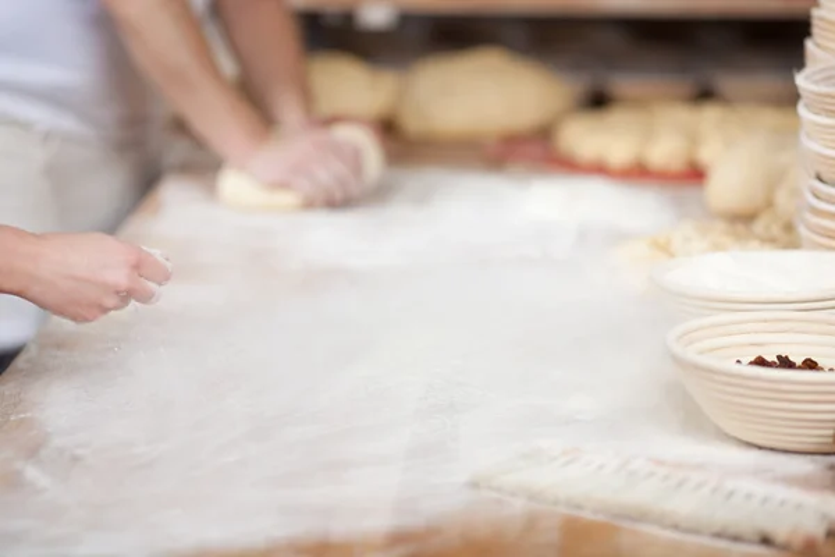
How far is the flour-dusted dough located at (479, 96) from me, looking through this camera? No need to be exact. Roughly 3.4 meters from the viewpoint.
Tell me how far into the scene the spot at pixel (711, 329) sits, measured from the camera. No need to be exact. It's about 2.1 meters away.
Estimate depth: the spot at pixel (508, 198). No need to be exact. Its depth is about 3.0 meters.
Depth of the spot at pixel (615, 474) from the viewer? No need to be exact. I'd say 1.9 meters.
